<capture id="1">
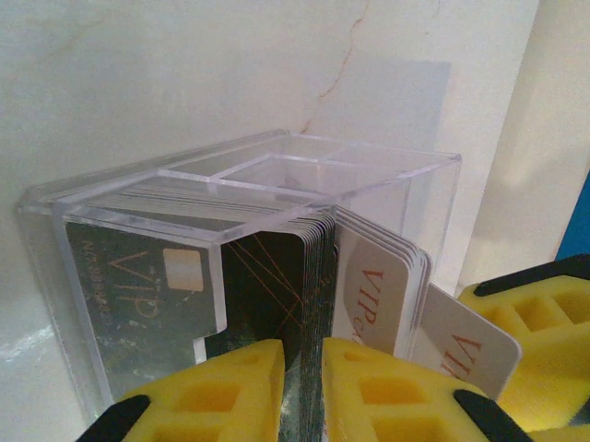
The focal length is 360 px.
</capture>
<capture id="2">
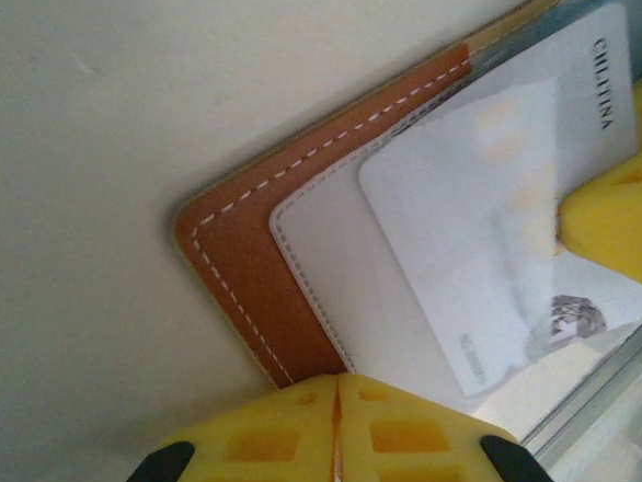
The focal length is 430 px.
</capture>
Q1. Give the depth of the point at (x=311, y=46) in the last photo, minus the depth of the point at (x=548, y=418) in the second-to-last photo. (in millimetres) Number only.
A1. -49

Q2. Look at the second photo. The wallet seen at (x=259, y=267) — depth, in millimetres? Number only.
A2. 71

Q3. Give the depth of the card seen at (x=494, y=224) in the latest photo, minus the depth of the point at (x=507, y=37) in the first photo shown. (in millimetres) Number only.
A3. -310

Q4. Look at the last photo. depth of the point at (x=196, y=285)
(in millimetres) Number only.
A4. 68

